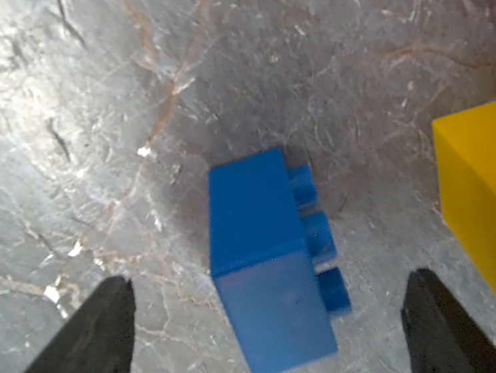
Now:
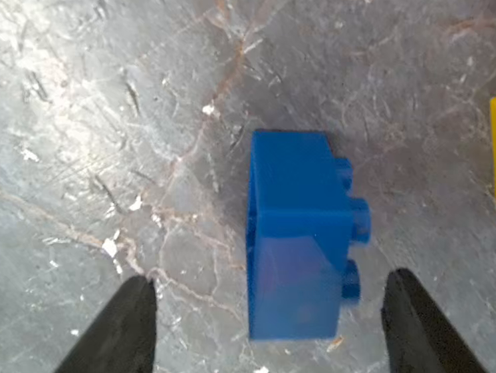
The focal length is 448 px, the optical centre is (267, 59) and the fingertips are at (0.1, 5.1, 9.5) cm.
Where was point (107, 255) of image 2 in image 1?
[50, 301]
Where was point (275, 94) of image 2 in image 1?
[213, 132]
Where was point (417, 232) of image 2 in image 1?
[366, 252]
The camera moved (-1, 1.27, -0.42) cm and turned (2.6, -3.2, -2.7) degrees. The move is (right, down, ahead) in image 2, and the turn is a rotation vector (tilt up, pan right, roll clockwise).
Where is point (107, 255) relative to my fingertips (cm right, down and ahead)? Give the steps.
Same point in image 1: (50, 301)
Lens distortion: small
Without the rotation = (50, 301) rotated by (-2.6, 3.2, 2.7) degrees = (64, 311)
Disparity in y = 311 - 255 = 56 px
Pixels from centre = 311 - 59 = 252 px
Depth = (focal length * move down - pixels from centre * move ahead) / disparity = (448 * 1.27 - 252 * (-0.42)) / 56 = (568.96 - (-105.84)) / 56 = 674.8 / 56 = 12.0 cm
Right of the camera: about -4.3 cm
Down from the camera: about 4.9 cm
Offset = (right, down, depth) - fingertips = (-4.3, 4.9, 12.0) - (0.1, 5.1, 9.5) = (-4.4, -0.2, 2.5) cm
Between the fingers? no
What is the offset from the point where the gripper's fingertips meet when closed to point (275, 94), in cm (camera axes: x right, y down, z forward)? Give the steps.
Same point in image 1: (213, 132)
Lens distortion: small
Without the rotation = (213, 132) rotated by (-2.6, 3.2, 2.7) degrees = (234, 151)
Disparity in y = 151 - 94 = 57 px
Pixels from centre = 151 - 59 = 92 px
Depth = (focal length * move down - pixels from centre * move ahead) / disparity = (448 * 1.27 - 92 * (-0.42)) / 57 = (568.96 - (-38.64)) / 57 = 607.6 / 57 = 10.7 cm
Right of the camera = (x - centre x) * depth / focal length = (275 - 267) * 10.7 / 448 = 0.2 cm
Down from the camera = (y - centre y) * depth / focal length = (94 - 59) * 10.7 / 448 = 0.8 cm
Offset = (right, down, depth) - fingertips = (0.2, 0.8, 10.7) - (0.1, 5.1, 9.5) = (0.1, -4.3, 1.2) cm
Between the fingers? no
